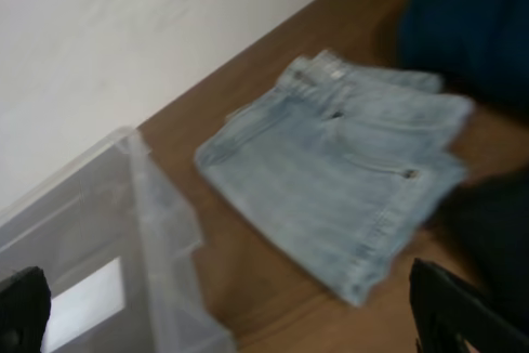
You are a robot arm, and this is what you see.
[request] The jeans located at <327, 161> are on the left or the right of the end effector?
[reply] right
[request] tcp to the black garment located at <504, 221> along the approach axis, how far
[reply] 134mm
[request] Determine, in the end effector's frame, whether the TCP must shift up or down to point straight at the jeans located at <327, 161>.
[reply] down
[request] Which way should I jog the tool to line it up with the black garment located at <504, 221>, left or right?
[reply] right
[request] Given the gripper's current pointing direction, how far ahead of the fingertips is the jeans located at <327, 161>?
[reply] 245mm
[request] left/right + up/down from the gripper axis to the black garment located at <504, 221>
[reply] 204mm to the right, 72mm down
